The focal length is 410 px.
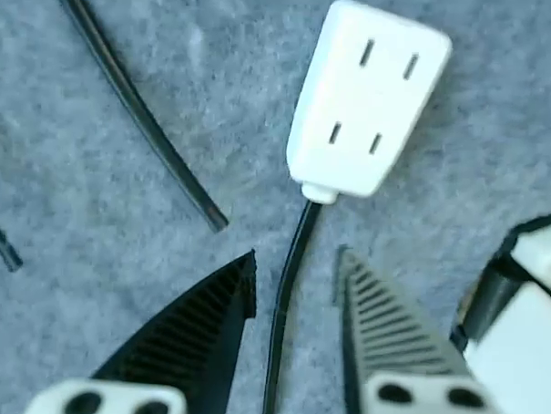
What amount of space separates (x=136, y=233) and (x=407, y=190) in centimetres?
9.2

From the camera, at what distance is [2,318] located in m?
0.151

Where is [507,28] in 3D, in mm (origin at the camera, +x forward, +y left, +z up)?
(115, -65, 50)

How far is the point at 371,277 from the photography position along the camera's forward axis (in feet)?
0.365

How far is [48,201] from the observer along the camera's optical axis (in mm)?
131

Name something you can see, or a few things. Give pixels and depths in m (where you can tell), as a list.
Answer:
- white socket block [367,99]: 0.101 m
- grey carpet [99,264]: 0.143 m
- loose cord [139,118]
- thin black cord [285,309]

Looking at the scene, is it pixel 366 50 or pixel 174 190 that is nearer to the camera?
pixel 366 50

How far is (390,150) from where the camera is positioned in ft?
0.355

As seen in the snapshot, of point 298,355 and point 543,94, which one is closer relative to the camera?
point 543,94

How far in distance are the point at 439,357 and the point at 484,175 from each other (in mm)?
75

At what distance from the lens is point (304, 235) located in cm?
14.0

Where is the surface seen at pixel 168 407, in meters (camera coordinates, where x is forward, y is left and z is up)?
(0.072, 0.018, -0.035)

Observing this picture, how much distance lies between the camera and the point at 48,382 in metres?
0.166

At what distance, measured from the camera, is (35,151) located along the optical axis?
123 mm

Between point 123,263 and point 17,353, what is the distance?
6.1 cm

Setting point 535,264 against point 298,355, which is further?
point 298,355

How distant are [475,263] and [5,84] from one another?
0.537 feet

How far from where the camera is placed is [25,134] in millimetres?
121
